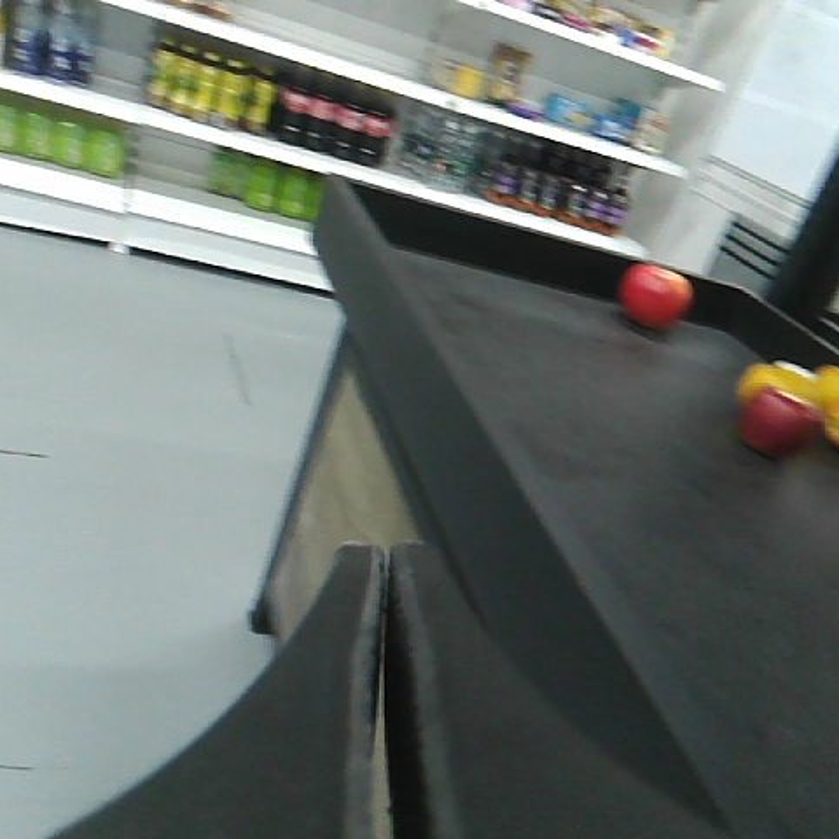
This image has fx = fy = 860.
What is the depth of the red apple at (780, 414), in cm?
94.2
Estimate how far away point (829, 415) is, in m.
1.09
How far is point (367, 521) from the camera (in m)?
1.03
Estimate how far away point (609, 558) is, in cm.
66.8
